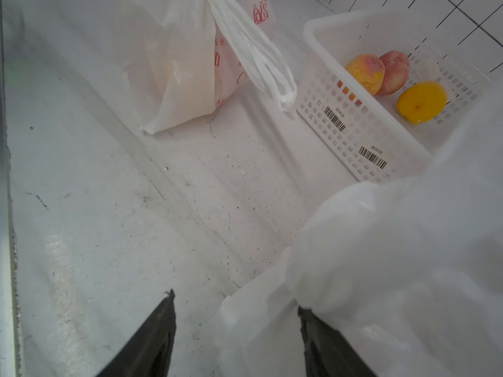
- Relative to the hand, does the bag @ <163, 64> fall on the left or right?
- left
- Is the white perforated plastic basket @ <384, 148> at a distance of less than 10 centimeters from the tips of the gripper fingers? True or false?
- false
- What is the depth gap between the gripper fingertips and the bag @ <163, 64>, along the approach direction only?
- 17.1 centimeters
